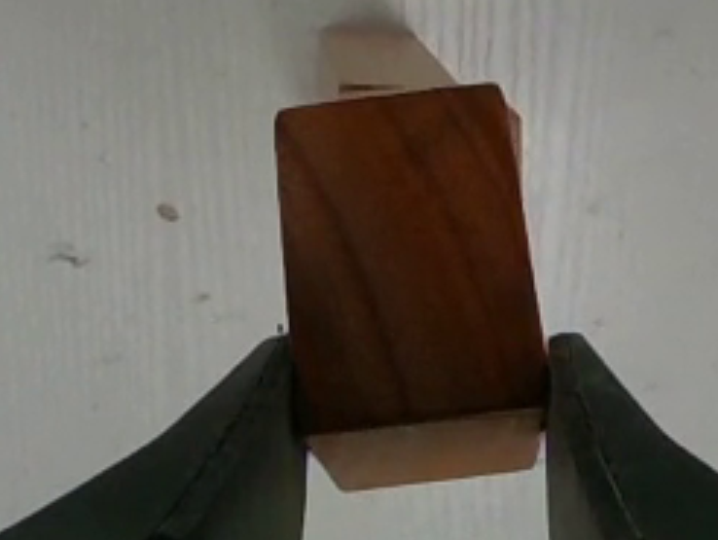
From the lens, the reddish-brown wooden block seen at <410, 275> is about 14.3 cm away.
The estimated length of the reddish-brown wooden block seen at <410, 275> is 5.0 cm.
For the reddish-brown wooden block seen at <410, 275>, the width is 3.0 cm.
